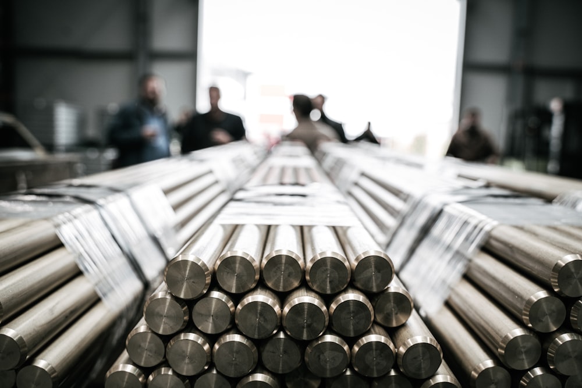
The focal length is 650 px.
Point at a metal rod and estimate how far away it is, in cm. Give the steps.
Location: (517, 293)
Opposite edges: (470, 262), (561, 323)
Span in pixels = sqrt((561 - 470)^2 + (323 - 262)^2) = 110 px
Actual span ≈ 12.6 cm
Distance from the camera = focal length * actual span / span in pixels = 650 * 12.6 / 110 = 74.5 cm
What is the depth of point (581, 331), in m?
0.735
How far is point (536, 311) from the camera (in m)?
0.721
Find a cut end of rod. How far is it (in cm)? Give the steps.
Location: (520, 349)
Opposite edges: (499, 348), (541, 350)
Span in pixels = sqrt((541 - 499)^2 + (350 - 348)^2) = 42 px
Actual span ≈ 4.7 cm
Distance from the camera = focal length * actual span / span in pixels = 650 * 4.7 / 42 = 72.7 cm
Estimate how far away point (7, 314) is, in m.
0.737
